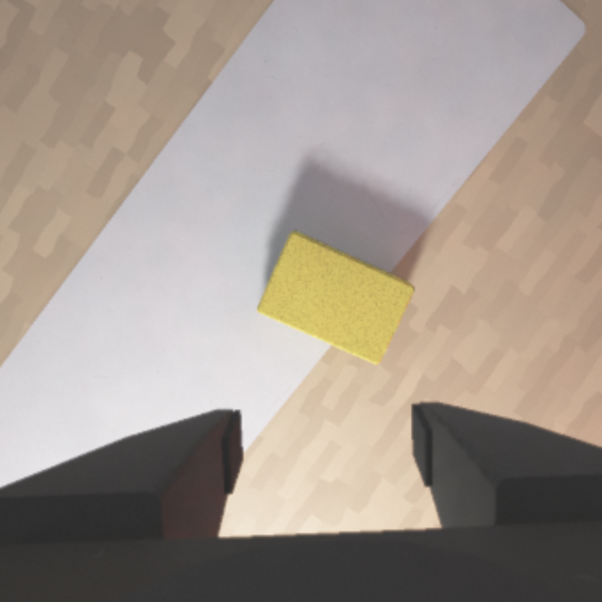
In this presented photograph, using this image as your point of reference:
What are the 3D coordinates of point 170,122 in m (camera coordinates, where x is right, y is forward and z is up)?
(-0.107, 0.424, 0.148)

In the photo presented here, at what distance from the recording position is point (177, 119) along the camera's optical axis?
0.423 metres

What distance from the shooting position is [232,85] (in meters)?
0.416

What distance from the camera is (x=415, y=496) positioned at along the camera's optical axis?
473mm

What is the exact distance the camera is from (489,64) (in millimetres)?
405

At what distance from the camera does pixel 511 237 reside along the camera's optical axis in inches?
16.90

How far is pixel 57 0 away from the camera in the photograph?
41.1 centimetres

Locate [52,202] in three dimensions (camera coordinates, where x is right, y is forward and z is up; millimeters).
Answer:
(-207, 439, 84)

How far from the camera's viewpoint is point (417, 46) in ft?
1.329

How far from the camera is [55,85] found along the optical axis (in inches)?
16.64

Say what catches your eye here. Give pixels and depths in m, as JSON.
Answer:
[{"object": "sponge", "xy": [336, 297], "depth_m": 0.411}]
